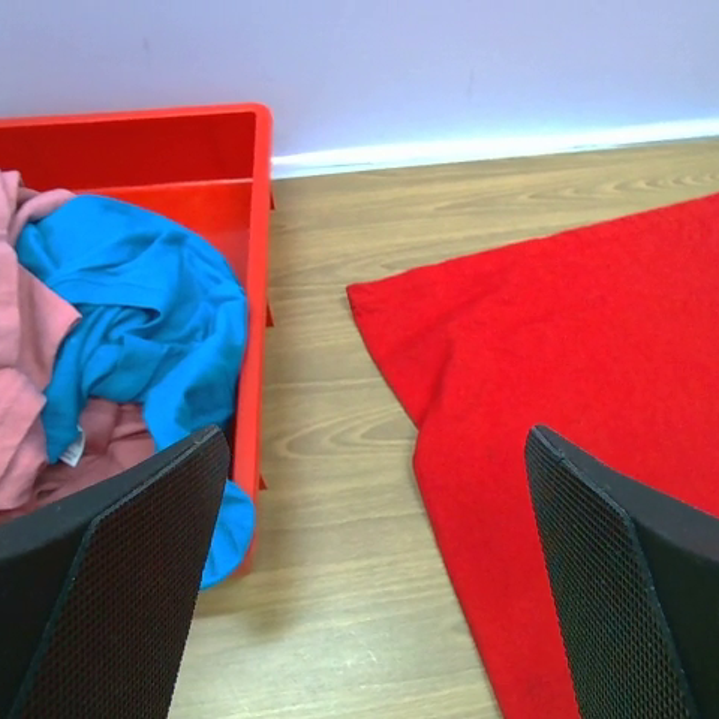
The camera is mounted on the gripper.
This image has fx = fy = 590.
* **the red cloth at (691, 337) horizontal offset from tool tip:** 254 millimetres to the right.
* **forward distance from the gripper tips along the gripper's axis to the red cloth at (691, 337):** 252 millimetres.
